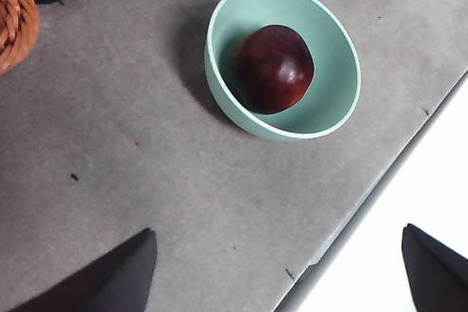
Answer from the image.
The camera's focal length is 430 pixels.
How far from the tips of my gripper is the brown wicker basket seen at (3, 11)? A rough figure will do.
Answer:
20 centimetres
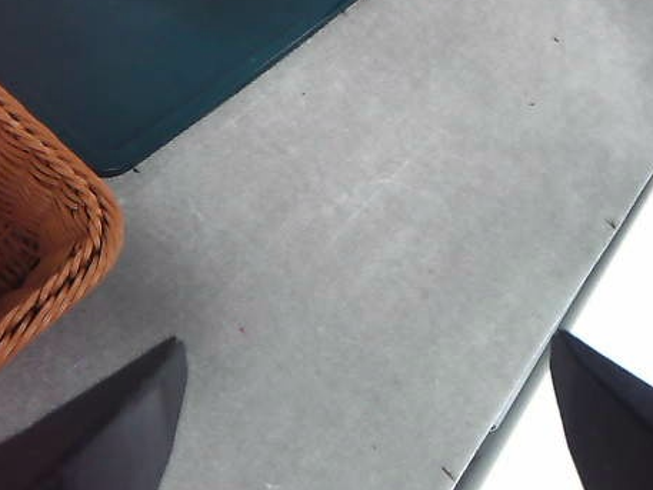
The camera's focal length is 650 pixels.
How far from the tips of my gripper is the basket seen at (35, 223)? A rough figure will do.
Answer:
26 centimetres
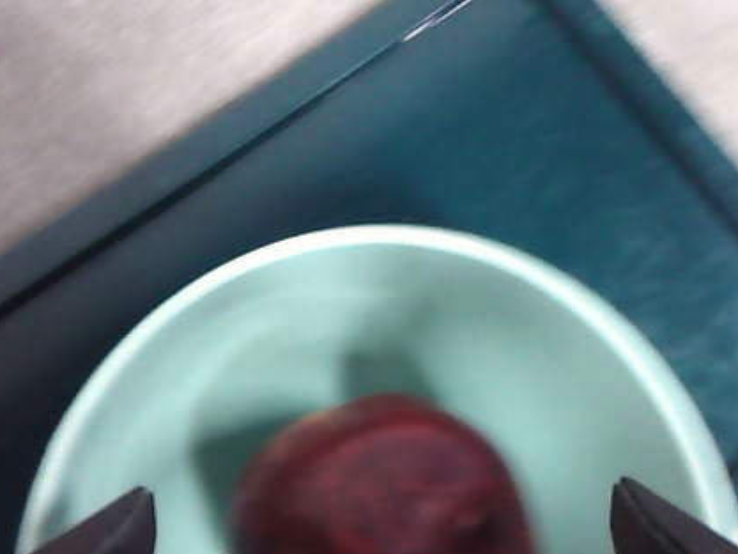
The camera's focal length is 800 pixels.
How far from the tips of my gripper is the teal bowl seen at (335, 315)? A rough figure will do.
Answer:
6 centimetres
